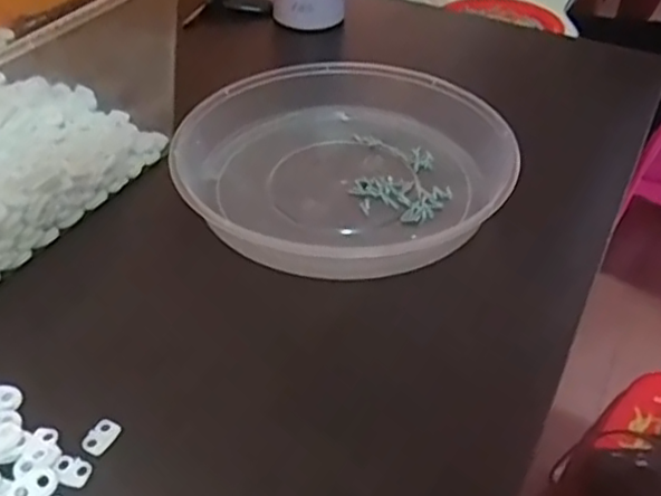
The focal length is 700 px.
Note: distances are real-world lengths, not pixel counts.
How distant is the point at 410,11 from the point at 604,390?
1.003 metres

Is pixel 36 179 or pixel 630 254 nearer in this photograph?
pixel 36 179

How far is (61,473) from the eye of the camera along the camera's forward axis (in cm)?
33.7

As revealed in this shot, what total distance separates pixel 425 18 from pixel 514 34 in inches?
3.83

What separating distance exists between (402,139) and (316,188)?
3.68 inches

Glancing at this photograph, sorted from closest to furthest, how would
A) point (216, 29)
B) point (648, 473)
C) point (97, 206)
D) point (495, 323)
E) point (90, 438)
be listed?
point (90, 438)
point (495, 323)
point (97, 206)
point (648, 473)
point (216, 29)

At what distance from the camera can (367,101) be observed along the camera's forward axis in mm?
593

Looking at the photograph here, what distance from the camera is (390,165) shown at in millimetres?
537

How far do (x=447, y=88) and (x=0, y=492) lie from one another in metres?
0.411

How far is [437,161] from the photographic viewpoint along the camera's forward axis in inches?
21.33

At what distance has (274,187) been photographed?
51.8 cm

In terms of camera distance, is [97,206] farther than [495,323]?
Yes

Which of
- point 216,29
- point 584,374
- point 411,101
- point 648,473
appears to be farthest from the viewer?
point 584,374

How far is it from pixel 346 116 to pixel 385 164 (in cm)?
7.2

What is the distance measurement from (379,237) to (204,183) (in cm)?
13.4

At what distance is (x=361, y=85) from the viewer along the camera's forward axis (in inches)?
23.12

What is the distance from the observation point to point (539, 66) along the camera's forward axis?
0.747 meters

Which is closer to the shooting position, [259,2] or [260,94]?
[260,94]

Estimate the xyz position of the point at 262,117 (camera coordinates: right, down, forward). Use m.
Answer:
(-0.056, -0.108, 0.583)

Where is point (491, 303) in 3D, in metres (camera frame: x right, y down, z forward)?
(0.096, 0.033, 0.421)

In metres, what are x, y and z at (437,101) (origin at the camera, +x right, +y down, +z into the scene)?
(0.085, -0.117, 0.563)

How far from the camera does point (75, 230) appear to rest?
48.0 centimetres

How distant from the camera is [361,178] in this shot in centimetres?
52.0
